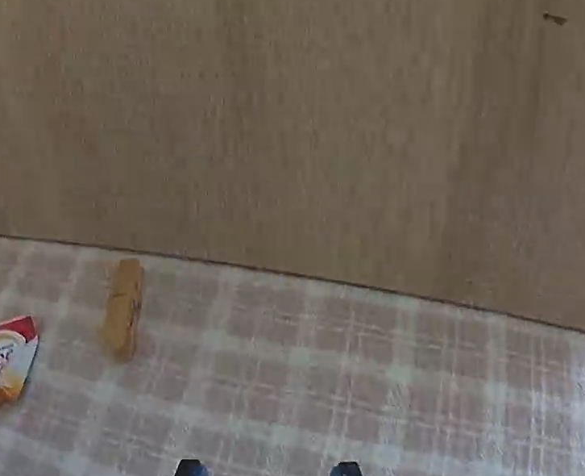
Prompt: Range to the spot at pixel (x=387, y=4)?
[A] 51.9 cm
[B] 30.7 cm
[C] 18.1 cm
[D] 10.7 cm
Response: [C] 18.1 cm

Prompt: Report the depth value at the spot at pixel (x=276, y=252).
[A] 12.3 cm
[B] 25.9 cm
Response: [B] 25.9 cm

Prompt: what is distance of the spot at pixel (x=558, y=68) to the camera
[A] 17.3 cm
[B] 10.8 cm
Response: [A] 17.3 cm

Prompt: how far away is the spot at pixel (x=250, y=367) from the camera in this shot
[A] 22.5 cm
[B] 37.6 cm
Response: [A] 22.5 cm

Prompt: Which of these is closer to the viewer: the spot at pixel (x=460, y=392) or the spot at pixel (x=85, y=263)?
[A] the spot at pixel (x=85, y=263)
[B] the spot at pixel (x=460, y=392)
Response: [B] the spot at pixel (x=460, y=392)

